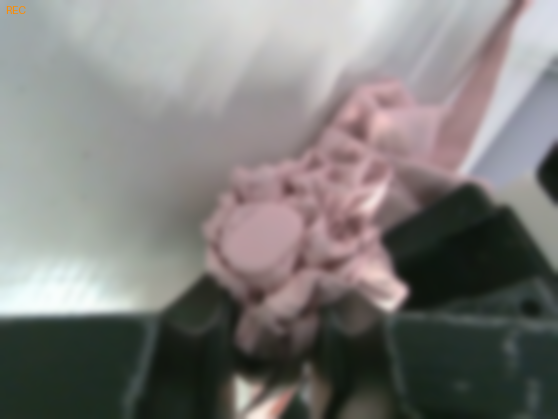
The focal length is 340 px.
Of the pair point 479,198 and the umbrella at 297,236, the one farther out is point 479,198.
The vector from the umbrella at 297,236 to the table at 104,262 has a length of 5.9 centimetres.
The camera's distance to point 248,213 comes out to 10.4 centimetres.
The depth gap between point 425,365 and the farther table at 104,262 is 7.3 centimetres.
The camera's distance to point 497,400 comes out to 2.9 centimetres.
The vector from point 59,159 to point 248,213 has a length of 5.0 centimetres.
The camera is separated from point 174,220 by 11.6 centimetres.
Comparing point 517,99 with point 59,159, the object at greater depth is point 517,99.
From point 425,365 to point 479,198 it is 16.1 centimetres.
